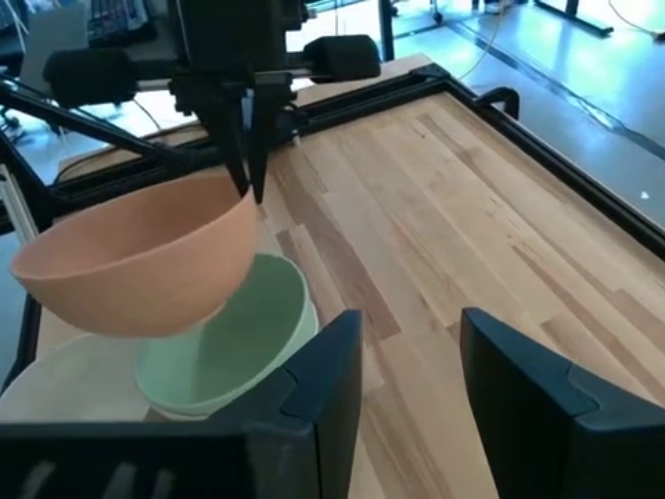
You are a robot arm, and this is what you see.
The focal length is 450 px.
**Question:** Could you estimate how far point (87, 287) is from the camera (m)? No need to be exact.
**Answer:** 0.25 m

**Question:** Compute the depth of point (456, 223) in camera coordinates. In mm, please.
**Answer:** 605 mm

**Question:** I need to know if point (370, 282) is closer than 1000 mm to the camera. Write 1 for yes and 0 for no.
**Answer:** 1

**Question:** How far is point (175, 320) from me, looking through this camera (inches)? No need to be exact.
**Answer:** 11 in

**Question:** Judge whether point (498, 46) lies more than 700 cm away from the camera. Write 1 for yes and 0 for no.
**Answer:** 0

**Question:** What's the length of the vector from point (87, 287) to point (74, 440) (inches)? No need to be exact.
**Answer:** 10 in

